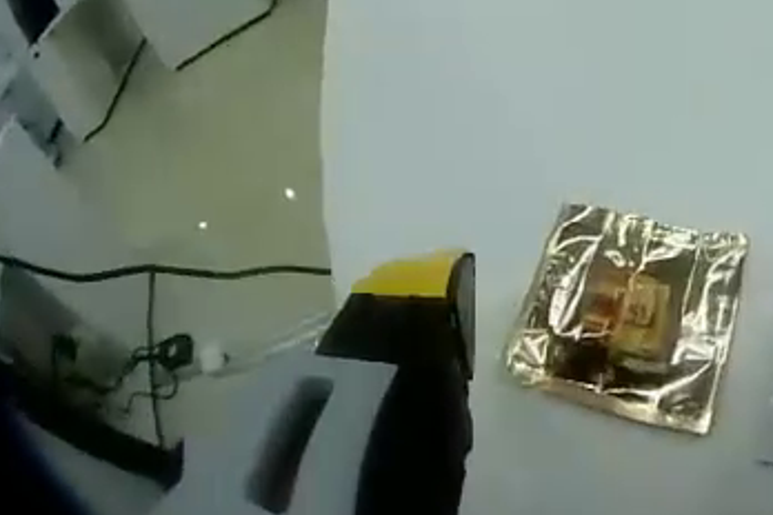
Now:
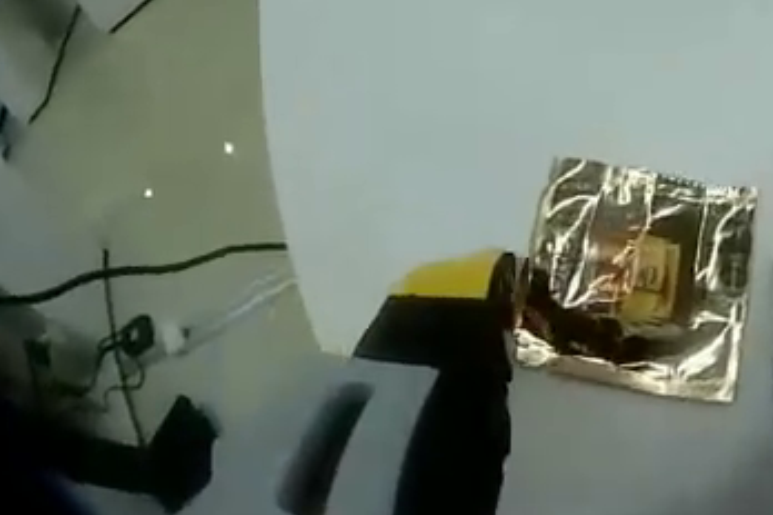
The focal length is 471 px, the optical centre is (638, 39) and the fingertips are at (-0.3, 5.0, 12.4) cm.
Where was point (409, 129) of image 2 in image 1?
[442, 171]
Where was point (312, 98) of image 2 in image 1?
[355, 139]
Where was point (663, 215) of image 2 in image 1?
[658, 257]
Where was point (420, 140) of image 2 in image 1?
[451, 181]
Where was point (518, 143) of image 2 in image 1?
[537, 183]
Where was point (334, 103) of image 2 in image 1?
[375, 144]
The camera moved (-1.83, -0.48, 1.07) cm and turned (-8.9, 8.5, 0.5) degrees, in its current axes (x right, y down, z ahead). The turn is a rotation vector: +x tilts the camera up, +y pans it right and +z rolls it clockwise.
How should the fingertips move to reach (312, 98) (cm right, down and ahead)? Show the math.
Same point in image 1: (355, 139)
Lens distortion: too large to triangulate
Depth by eye ~ 14.8 cm
Right of the camera ~ -12.5 cm
Down from the camera ~ 2.3 cm
Offset = (right, down, depth) - fingertips = (-12.5, 2.3, 14.8) - (-0.3, 5.0, 12.4) = (-12.2, -2.7, 2.4) cm
Between the fingers? no
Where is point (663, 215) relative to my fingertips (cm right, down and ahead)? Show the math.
Same point in image 1: (658, 257)
Lens distortion: significant, but it mostly cancels in the depth
With the camera's turn undone = (658, 257) rotated by (8.9, -8.5, -0.5) degrees = (590, 174)
Parallax in x = 590 - 663 = -73 px
Pixels from centre = 590 - 638 = -48 px
Depth = (focal length * move right - pixels from centre * move ahead) / parallax = (471 * (-1.83) - (-48) * 1.07) / (-73) = (-861.93 - (-51.36)) / (-73) = -810.57 / (-73) = 11.1 cm
Right of the camera ~ 0.6 cm
Down from the camera ~ 4.4 cm
Offset = (right, down, depth) - fingertips = (0.6, 4.4, 11.1) - (-0.3, 5.0, 12.4) = (0.9, -0.6, -1.3) cm
Between the fingers? yes
